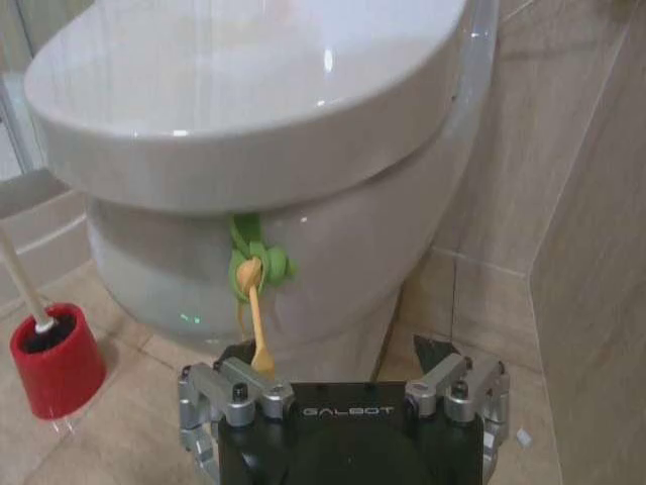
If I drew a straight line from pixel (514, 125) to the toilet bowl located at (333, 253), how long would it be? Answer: About 68.6 centimetres
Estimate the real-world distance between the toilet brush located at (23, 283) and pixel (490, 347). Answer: About 85.1 centimetres
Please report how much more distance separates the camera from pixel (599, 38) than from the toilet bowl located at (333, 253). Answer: About 39.8 centimetres
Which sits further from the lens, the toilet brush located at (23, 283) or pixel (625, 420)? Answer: The toilet brush located at (23, 283)
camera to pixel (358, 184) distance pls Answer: About 23.4 centimetres
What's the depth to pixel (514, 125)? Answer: About 74.2 centimetres
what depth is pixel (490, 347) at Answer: About 69.6 centimetres
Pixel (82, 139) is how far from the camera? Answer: About 19.0 centimetres
